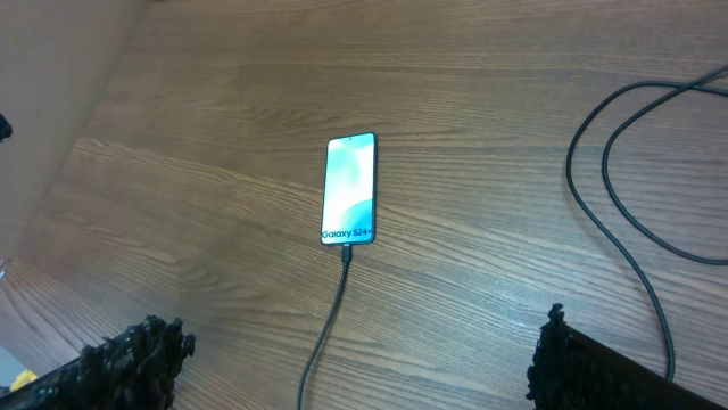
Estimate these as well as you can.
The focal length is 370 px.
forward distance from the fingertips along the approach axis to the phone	0.404m
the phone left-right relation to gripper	Left
